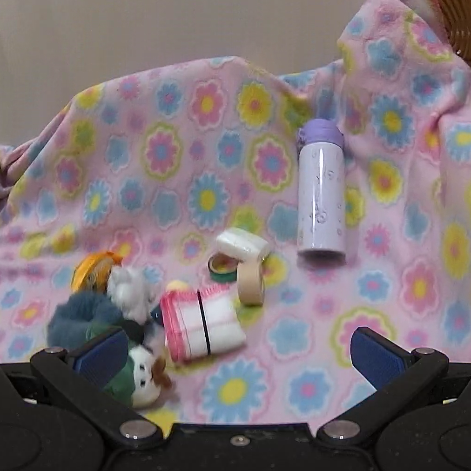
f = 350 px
Which way, right or left in the camera's view, would the blue scrunchie move if kicked on the side turned away from the lilac bottle at x=319, y=199? Right
If the blue scrunchie started tipping sideways toward the lilac bottle at x=319, y=199, which side of the blue scrunchie, left or right as the camera sees it, would need a brace? Right
If the green plush toy were knocked straight sideways toward the closer of the photo's left and right edges, which edge would it head for, left or right? Left
In standard image coordinates, where y grows downward, which of the lilac bottle at x=319, y=199 or the green plush toy has the larger y value? The green plush toy
If a printer prints this photo starting from its top edge, which of the lilac bottle at x=319, y=199 or the green plush toy gets printed first? The lilac bottle
